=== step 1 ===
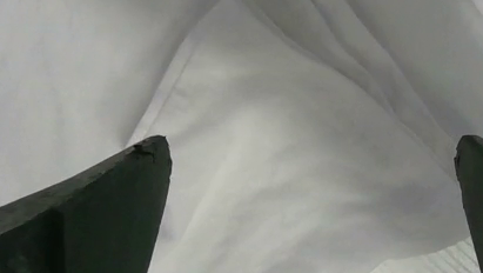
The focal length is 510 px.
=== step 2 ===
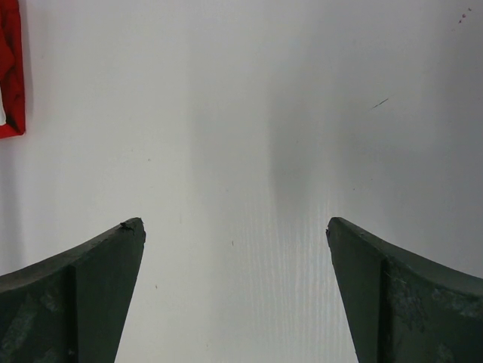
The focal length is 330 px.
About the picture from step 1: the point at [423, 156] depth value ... 210 mm.
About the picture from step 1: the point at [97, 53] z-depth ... 215 mm.
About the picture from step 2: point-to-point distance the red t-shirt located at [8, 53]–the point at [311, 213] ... 498 mm.
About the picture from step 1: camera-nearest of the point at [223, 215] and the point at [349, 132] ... The point at [349, 132].
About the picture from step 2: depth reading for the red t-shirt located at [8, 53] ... 469 mm.
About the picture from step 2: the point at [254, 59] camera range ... 266 mm.
